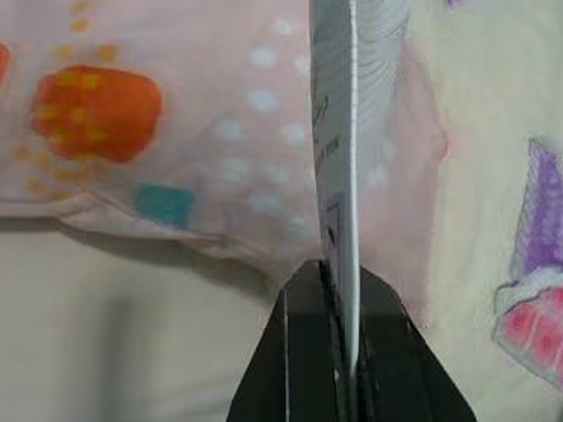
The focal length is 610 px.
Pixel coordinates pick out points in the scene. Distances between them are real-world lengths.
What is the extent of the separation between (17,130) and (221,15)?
0.127 meters

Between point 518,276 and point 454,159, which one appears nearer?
point 454,159

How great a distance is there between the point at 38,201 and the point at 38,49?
8.8cm

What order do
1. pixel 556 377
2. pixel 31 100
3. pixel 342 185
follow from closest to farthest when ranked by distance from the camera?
pixel 342 185
pixel 31 100
pixel 556 377

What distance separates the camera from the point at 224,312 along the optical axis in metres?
0.406

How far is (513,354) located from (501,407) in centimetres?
3.6

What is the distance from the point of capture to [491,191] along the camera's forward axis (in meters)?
0.474

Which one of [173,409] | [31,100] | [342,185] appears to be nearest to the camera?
[342,185]

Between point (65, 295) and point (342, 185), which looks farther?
point (65, 295)

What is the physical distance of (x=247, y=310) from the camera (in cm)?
41.0

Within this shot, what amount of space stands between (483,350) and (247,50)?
24.5 cm

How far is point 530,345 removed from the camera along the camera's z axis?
422 millimetres

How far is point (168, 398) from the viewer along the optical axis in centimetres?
37.6

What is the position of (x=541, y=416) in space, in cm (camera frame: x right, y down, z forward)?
(17.4, 13.8, 41.7)

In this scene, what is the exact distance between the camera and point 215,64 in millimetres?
333

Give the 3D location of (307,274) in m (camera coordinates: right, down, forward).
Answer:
(0.004, 0.009, 0.092)

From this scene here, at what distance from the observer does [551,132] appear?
53.9 cm

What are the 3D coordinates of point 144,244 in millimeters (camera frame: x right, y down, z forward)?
(-90, 23, 412)

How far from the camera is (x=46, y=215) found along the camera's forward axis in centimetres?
37.4

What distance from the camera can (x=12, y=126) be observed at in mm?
335

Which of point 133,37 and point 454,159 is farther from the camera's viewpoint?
point 454,159

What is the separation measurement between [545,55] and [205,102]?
17.11 inches
